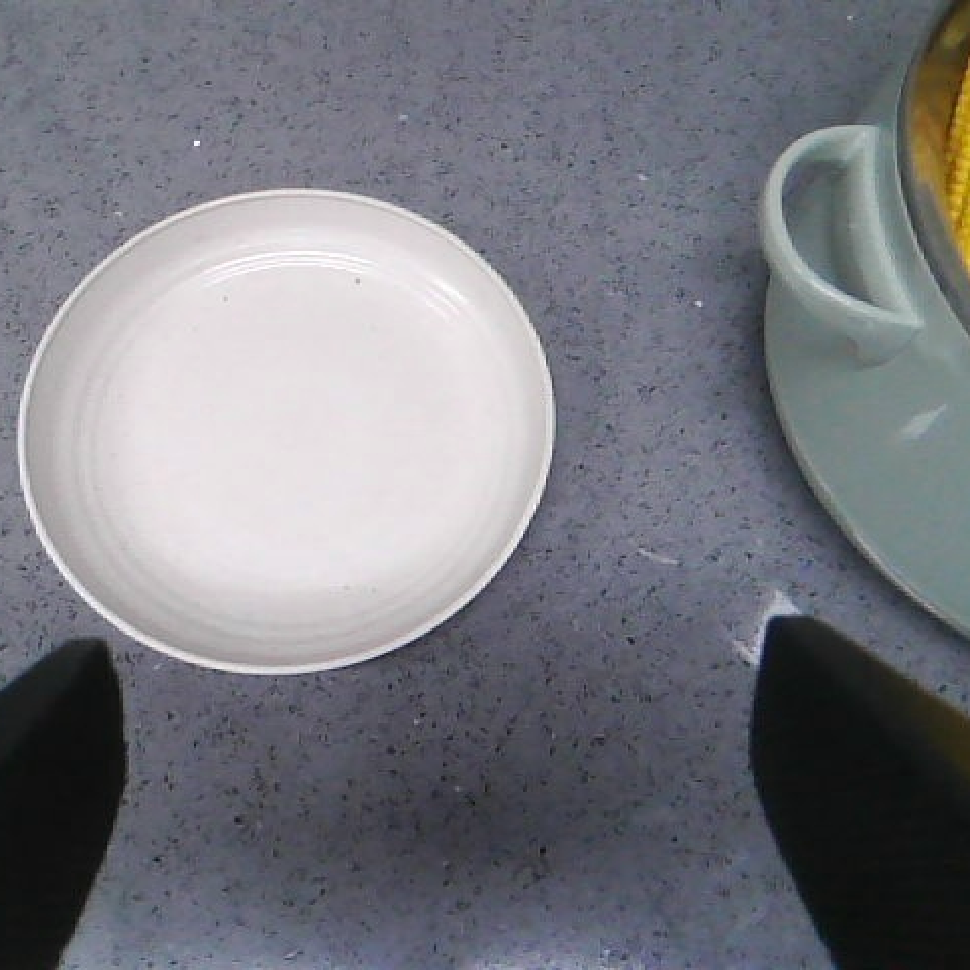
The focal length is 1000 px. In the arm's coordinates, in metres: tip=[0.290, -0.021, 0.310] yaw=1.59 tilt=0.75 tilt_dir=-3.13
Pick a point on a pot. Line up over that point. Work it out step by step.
Pot: pixel (944, 405)
Going straight down, the gripper lands at: (415, 785)
Gap right in the image ≈ 0.147 m
Gap up in the image ≈ 0.098 m
Image right, in the arm's axes = (cos(yaw), sin(yaw)) = (cos(1.59), sin(1.59)) = (-0.019, 1.000)
Image up, in the arm's axes = (-sin(yaw), cos(yaw)) = (-1.000, -0.019)
Move = gap right × image right + gap up × image up = 0.147 × (-0.019, 1.000) + 0.098 × (-1.000, -0.019) = (-0.101, 0.145) m
Goal = tip + move = (0.290, -0.021) + (-0.101, 0.145) = (0.189, 0.124) m
Length of the move = √((-0.101)² + 0.145²) = 0.177 m
Already lined up (within 0.02 m)? 0.177 ≥ 0.02, so no
